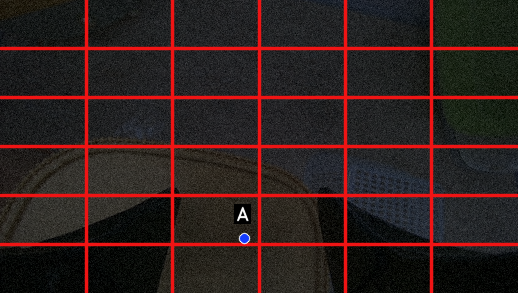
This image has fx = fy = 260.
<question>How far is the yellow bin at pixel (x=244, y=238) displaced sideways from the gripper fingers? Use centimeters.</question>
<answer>0.5 centimeters to the left</answer>
